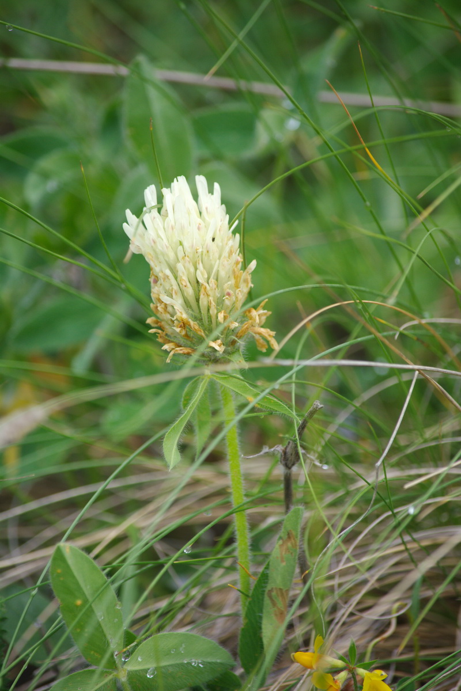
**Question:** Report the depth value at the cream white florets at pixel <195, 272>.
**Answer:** The cream white florets at pixel <195, 272> sits 16.7 centimetres from the camera.

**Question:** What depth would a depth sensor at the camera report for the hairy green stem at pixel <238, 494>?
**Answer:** Seen from the camera, the hairy green stem at pixel <238, 494> lies at a depth of 17.5 centimetres.

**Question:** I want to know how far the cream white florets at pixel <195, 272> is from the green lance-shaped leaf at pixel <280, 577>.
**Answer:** From the cream white florets at pixel <195, 272> to the green lance-shaped leaf at pixel <280, 577> it is 7.1 centimetres.

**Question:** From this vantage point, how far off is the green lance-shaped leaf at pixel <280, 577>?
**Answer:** The green lance-shaped leaf at pixel <280, 577> sits 16.2 centimetres from the camera.

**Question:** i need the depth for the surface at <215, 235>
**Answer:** In this image, the depth of the surface at <215, 235> is roughly 16.6 centimetres.

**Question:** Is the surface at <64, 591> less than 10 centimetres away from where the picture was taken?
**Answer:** No.

